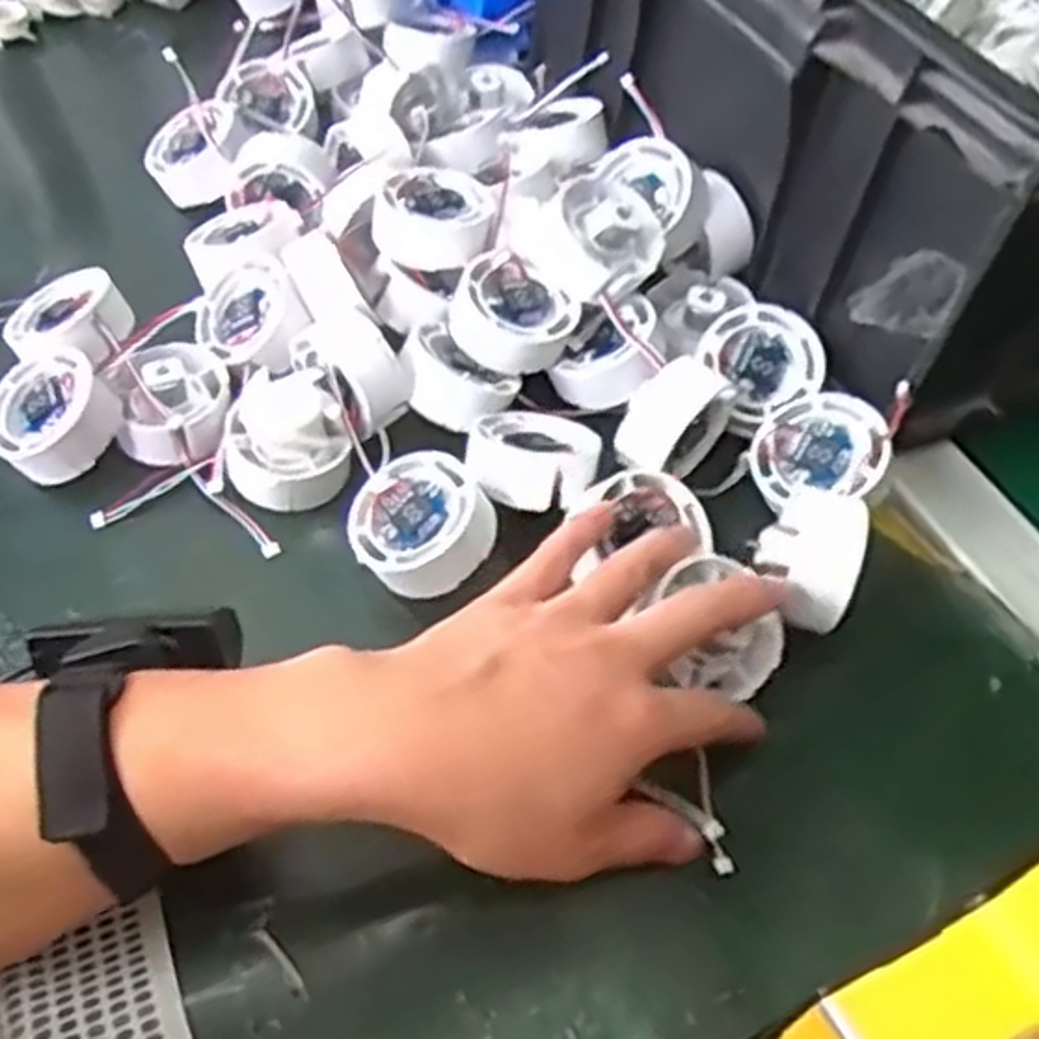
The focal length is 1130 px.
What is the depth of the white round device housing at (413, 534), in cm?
45.5
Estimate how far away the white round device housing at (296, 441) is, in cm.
48.4
